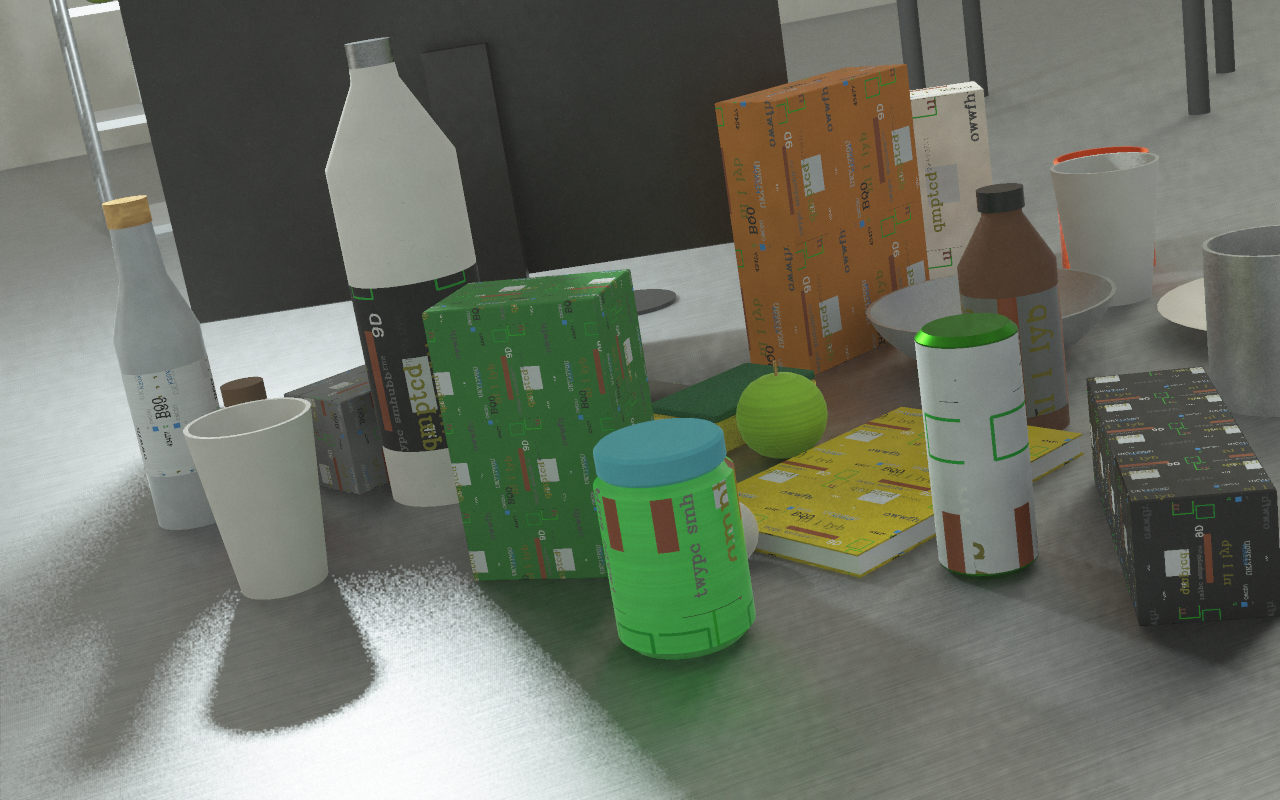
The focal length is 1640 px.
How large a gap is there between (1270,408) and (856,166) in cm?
39.1

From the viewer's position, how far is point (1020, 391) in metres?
0.846

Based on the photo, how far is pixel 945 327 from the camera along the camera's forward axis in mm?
851

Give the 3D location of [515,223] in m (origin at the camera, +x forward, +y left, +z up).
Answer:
(1.424, 0.108, 0.153)

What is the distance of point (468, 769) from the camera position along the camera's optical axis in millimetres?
755

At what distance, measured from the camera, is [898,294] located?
1309 mm

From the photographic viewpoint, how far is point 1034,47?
10.629ft

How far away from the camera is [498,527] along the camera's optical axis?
960mm

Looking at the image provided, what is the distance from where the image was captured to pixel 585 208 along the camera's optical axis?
144.7cm

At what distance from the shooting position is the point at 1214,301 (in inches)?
41.14

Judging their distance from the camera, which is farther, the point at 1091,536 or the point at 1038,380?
the point at 1038,380

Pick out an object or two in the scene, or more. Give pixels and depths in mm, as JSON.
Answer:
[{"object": "bottle", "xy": [1020, 293], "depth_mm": 1038}]

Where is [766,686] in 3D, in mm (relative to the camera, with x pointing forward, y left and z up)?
(788, -61, -138)

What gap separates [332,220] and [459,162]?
132 millimetres

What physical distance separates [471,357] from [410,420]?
0.617ft

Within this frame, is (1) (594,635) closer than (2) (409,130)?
Yes

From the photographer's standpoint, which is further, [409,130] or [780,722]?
[409,130]

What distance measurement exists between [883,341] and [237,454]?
578mm
